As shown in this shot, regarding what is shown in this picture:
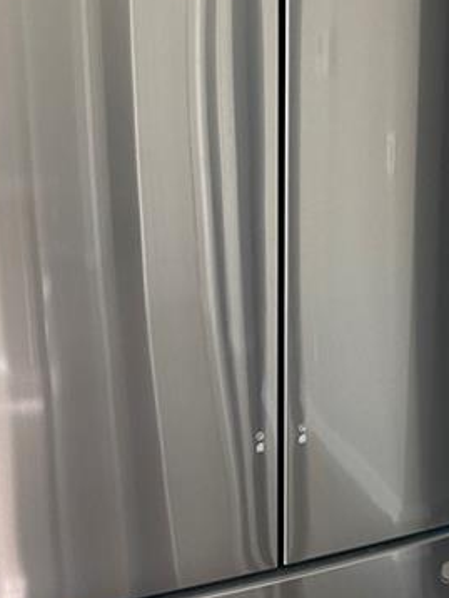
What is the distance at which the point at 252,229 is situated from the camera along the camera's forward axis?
4.20ft

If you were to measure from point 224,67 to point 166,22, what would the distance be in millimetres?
90

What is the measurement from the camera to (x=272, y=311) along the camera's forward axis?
1.32 meters

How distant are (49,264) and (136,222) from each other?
0.12 meters

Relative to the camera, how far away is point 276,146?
127cm

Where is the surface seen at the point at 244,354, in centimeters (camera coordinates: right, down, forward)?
(3, 8, 131)

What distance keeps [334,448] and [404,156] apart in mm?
431

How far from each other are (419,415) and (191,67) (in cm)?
63

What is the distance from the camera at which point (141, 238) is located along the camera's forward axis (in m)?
1.23

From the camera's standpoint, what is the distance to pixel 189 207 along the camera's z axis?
124cm

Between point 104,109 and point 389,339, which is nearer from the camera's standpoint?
point 104,109

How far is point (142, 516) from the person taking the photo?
1.30 meters

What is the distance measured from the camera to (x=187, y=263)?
4.11 ft

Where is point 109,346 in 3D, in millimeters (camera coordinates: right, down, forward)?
(-145, 61, 1242)

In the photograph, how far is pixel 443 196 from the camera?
141cm

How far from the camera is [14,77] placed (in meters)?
1.13

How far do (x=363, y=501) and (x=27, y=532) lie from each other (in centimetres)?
50

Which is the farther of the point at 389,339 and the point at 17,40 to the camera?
the point at 389,339

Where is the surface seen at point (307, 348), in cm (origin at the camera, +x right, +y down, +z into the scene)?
(12, 7, 135)

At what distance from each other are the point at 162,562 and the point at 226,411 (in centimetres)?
22

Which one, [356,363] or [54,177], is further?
[356,363]
